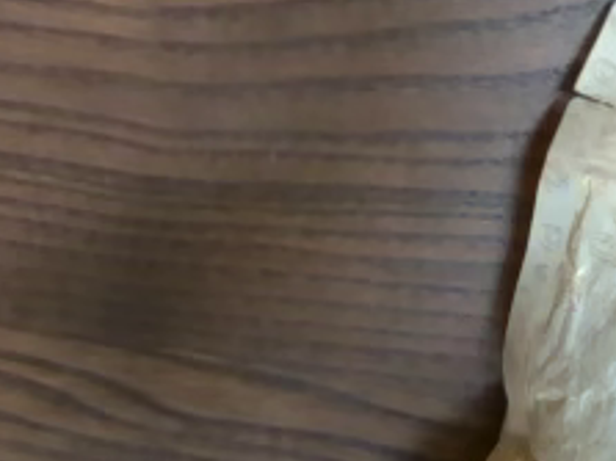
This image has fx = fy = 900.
nearest pick (the point at 12,440, the point at 595,404) - The point at 595,404
camera depth of the point at 570,78 - 19.6 centimetres
the point at 269,269 camera range - 21.1 centimetres
measured depth of the point at 451,191 - 20.3 centimetres
depth at the point at 225,269 - 21.3 centimetres
